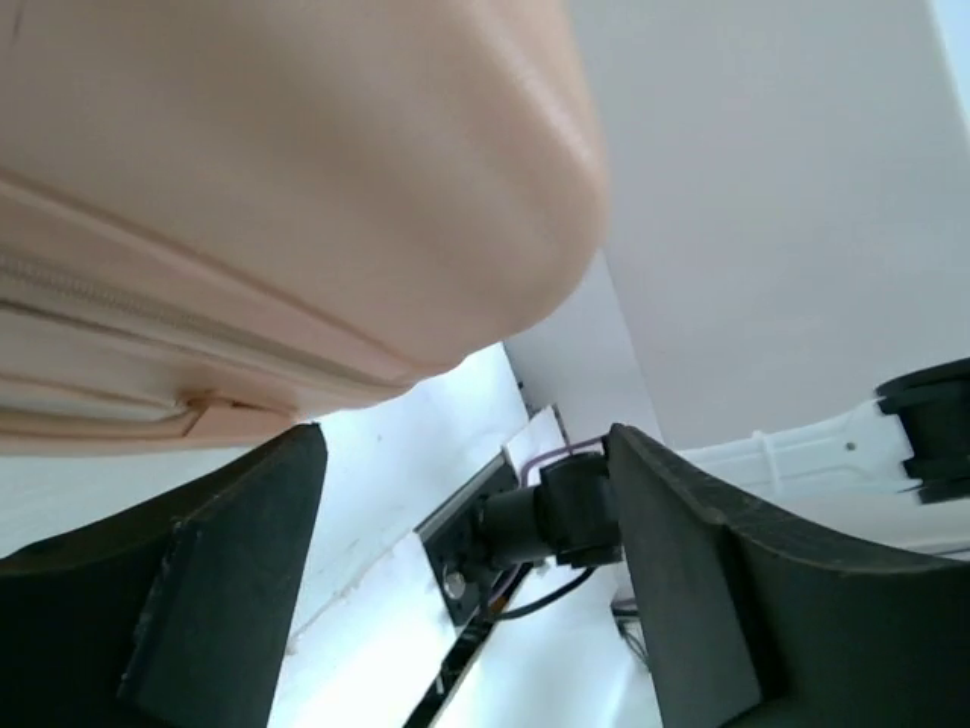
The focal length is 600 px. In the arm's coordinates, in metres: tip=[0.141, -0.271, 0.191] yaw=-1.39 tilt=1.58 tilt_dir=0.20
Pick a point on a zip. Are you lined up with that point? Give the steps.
Zip: at (21, 272)
Spot straight below the gripper: (45, 576)
Error right in the picture: about -0.083 m
Error up in the picture: about 0.021 m
Picture right, in the arm's axes = (cos(yaw), sin(yaw)) = (cos(-1.39), sin(-1.39)) = (0.180, -0.984)
Picture up, in the arm's axes = (-sin(yaw), cos(yaw)) = (0.984, 0.180)
Move = error right * picture right + error up * picture up = -0.083 * (0.180, -0.984) + 0.021 * (0.984, 0.180) = (0.006, 0.085) m
Goal = tip + move = (0.141, -0.271) + (0.006, 0.085) = (0.147, -0.186) m
Distance to move = sqrt(0.006^2 + 0.085^2) = 0.085 m
Lined up (within 0.02 m)? 0.085 >= 0.02, so no
